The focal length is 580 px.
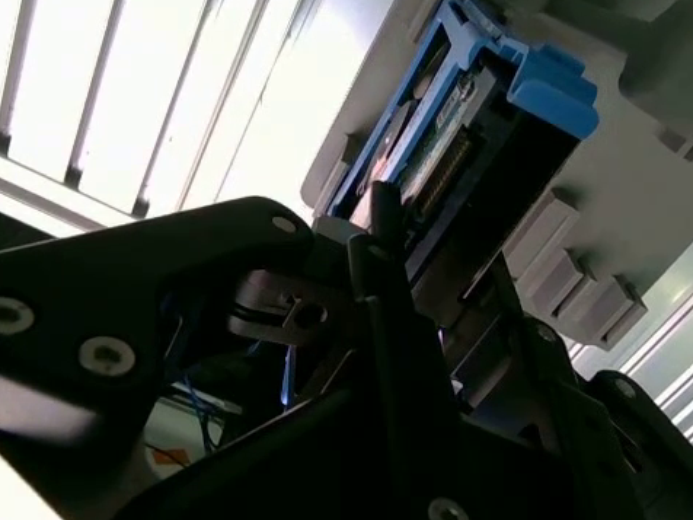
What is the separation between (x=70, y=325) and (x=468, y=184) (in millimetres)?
89

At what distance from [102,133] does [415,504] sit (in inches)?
12.18

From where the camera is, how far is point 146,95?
0.310 meters

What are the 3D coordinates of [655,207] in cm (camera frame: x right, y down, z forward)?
(16.9, -2.9, 30.4)

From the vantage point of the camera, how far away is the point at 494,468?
0.081m

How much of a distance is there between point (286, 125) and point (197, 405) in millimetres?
1089

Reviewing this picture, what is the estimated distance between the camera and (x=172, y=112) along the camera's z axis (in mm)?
314

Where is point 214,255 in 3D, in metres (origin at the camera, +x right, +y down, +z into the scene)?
(-0.022, -0.001, 0.097)

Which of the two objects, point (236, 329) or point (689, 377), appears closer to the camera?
point (236, 329)

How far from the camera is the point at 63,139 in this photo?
32.6 centimetres

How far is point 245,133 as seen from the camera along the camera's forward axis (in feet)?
1.034

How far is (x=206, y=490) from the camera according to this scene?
6.5 cm

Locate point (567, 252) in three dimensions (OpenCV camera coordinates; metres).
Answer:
(0.125, -0.004, 0.318)

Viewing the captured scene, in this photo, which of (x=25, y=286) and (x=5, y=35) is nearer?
(x=25, y=286)

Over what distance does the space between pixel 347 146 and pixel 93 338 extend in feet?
0.788

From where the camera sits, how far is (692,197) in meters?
0.299

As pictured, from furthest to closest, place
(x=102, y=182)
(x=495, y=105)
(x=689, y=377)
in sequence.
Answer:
(x=689, y=377) > (x=102, y=182) > (x=495, y=105)

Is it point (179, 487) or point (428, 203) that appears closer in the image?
point (179, 487)

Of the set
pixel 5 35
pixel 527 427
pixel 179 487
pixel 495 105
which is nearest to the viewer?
pixel 179 487

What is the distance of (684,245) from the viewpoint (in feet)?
1.027

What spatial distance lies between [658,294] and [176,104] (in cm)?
29.7

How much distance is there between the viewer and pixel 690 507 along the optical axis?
95mm

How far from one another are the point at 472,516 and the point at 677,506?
0.179ft
